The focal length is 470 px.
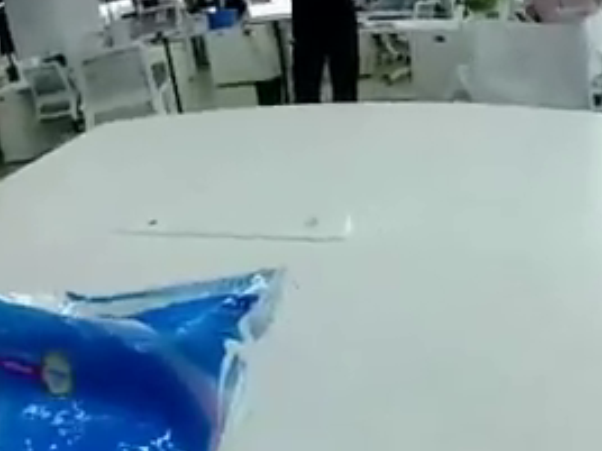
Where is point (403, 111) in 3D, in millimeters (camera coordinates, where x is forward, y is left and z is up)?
(937, -214, 233)

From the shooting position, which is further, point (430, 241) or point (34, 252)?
point (34, 252)

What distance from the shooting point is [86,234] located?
1.859 feet

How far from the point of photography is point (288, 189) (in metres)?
0.619

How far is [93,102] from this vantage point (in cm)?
285.6

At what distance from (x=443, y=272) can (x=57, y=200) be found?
59.9 centimetres

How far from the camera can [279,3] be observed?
320.6 cm

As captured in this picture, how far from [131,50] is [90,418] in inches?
115.30

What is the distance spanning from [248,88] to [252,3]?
5.520 feet

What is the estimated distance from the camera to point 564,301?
0.361 metres

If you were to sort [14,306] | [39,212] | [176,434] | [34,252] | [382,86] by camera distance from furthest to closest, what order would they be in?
[382,86] → [39,212] → [34,252] → [14,306] → [176,434]

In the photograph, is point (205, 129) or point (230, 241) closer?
point (230, 241)

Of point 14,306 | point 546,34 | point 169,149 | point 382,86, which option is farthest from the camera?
point 382,86

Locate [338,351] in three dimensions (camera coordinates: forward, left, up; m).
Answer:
(0.342, -0.029, -0.092)

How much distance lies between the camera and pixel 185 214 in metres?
0.587

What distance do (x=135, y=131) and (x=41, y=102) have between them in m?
3.255

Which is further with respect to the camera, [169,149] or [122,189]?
[169,149]

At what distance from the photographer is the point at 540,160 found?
2.133 feet

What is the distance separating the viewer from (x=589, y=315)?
1.119ft

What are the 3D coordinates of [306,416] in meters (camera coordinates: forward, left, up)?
(0.288, -0.007, -0.122)

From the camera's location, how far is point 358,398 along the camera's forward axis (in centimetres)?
29.8

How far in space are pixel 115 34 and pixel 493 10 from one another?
372.5 cm

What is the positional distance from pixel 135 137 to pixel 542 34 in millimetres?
1310
